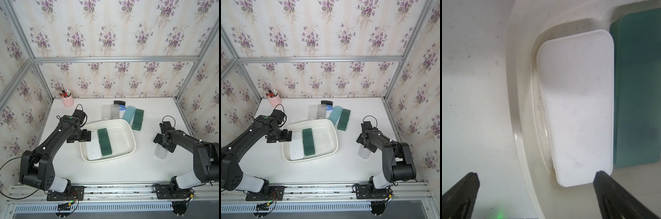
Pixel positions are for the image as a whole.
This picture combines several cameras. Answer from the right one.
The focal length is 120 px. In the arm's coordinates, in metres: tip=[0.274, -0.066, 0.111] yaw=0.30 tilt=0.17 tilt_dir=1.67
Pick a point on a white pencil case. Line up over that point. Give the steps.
White pencil case: pixel (576, 104)
Going straight down, the gripper lands at: (535, 123)
Error right in the picture ≈ 0.052 m
Error up in the picture ≈ 0.033 m
Picture right, in the arm's axes = (cos(yaw), sin(yaw)) = (cos(0.30), sin(0.30)) = (0.955, 0.296)
Picture up, in the arm's axes = (-sin(yaw), cos(yaw)) = (-0.296, 0.955)
Move = error right × picture right + error up × picture up = 0.052 × (0.955, 0.296) + 0.033 × (-0.296, 0.955) = (0.040, 0.047) m
New position = tip + move = (0.274, -0.066) + (0.040, 0.047) = (0.314, -0.019) m
Distance to move = √(0.040² + 0.047²) = 0.062 m
Lined up before moving (within 0.02 m)? 0.062 ≥ 0.02, so no
